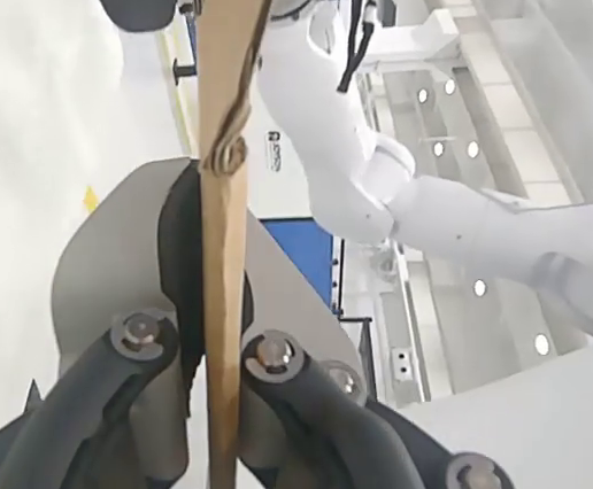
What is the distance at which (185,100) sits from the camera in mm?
3693

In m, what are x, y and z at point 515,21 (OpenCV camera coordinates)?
(2.383, -2.436, 6.169)

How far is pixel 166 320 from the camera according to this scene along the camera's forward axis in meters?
0.092

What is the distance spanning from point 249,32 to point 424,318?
5.948m

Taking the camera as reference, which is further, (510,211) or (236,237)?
(510,211)

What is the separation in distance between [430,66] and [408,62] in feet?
0.884

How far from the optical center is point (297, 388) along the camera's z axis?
86 millimetres

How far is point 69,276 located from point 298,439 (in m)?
0.052

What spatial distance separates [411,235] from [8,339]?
0.424 m

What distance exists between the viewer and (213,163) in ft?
0.296

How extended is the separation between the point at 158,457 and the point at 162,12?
0.675ft

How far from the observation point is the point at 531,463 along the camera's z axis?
43.4cm

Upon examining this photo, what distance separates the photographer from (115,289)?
0.100 meters

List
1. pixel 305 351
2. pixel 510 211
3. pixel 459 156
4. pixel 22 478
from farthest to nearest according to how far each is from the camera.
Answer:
pixel 459 156, pixel 510 211, pixel 305 351, pixel 22 478

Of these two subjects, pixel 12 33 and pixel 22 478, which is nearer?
pixel 22 478

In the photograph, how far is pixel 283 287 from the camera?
0.353ft

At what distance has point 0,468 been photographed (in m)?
0.068

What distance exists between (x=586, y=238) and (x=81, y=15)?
0.538m

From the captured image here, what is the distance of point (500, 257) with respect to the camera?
613mm

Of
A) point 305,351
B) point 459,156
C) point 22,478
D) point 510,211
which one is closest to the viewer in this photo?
point 22,478

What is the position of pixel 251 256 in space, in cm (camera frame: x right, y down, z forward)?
(-0.9, 0.2, 11.4)

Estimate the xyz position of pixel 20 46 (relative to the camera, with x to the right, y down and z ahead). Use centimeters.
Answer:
(-20.3, -14.6, 37.3)
